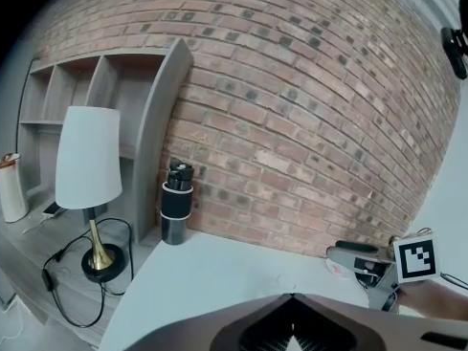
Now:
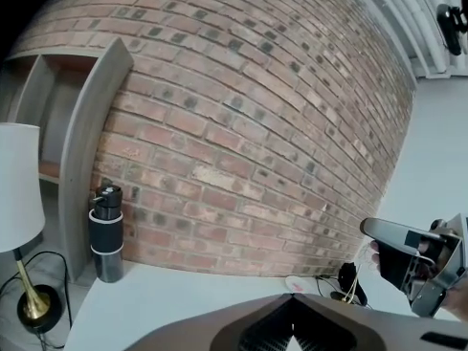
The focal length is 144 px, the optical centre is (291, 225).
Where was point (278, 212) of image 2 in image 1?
[326, 196]
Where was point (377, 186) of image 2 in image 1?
[424, 179]
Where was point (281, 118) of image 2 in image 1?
[332, 108]
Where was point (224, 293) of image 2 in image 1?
[272, 263]
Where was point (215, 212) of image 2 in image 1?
[271, 192]
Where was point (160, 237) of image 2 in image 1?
[221, 210]
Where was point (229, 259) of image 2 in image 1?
[278, 235]
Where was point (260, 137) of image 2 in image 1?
[313, 125]
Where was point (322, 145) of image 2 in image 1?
[370, 134]
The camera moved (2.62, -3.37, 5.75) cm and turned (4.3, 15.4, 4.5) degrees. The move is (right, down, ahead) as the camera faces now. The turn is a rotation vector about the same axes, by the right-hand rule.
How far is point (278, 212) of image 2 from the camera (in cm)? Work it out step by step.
Same point in image 1: (326, 196)
Lens distortion: small
Corrected for the turn = (326, 196) rotated by (-4.3, -15.4, -4.5) degrees = (285, 207)
Parallax in x = 285 - 278 = 7 px, too small to triangulate
Depth by eye ≈ 55.7 cm
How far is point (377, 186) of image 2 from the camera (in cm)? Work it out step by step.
Same point in image 1: (424, 179)
Lens distortion: too large to triangulate
Depth by eye ≈ 86.2 cm
